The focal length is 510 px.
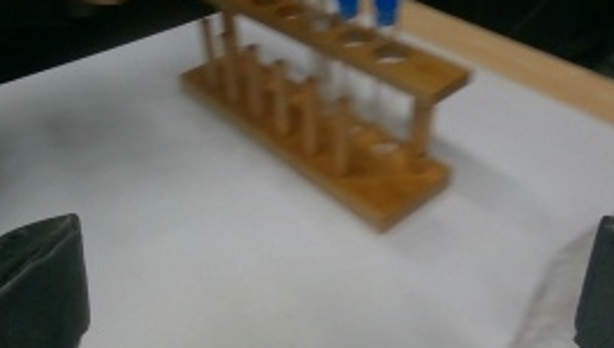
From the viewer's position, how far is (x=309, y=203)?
1.096ft

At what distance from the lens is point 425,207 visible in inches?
12.88

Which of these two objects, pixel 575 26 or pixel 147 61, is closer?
pixel 147 61

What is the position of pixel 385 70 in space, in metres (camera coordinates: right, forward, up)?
(0.044, 0.292, 0.058)

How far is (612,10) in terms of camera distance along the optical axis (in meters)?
1.545

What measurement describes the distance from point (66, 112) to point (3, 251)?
15.70 inches

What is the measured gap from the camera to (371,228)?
12.30 inches

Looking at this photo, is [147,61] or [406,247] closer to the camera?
[406,247]

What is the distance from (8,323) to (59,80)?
468 millimetres

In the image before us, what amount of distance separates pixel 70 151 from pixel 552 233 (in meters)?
0.345

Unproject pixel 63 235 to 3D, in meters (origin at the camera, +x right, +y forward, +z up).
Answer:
(-0.039, 0.078, -0.010)

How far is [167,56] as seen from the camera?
0.501 m

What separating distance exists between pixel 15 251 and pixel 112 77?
438mm

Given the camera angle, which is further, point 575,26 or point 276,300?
point 575,26

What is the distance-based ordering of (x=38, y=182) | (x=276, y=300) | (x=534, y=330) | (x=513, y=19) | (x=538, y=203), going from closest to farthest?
1. (x=534, y=330)
2. (x=276, y=300)
3. (x=538, y=203)
4. (x=38, y=182)
5. (x=513, y=19)

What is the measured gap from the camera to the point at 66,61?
528mm

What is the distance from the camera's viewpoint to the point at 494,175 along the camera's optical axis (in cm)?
35.0

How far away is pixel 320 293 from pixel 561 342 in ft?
0.395

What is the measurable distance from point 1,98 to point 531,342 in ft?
1.525

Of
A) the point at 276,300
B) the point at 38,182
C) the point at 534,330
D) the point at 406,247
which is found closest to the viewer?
the point at 534,330

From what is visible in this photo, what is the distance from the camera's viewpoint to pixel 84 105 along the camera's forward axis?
0.436 m

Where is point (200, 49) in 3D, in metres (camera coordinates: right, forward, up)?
(-0.108, 0.510, 0.124)

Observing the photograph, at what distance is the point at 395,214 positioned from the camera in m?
0.308
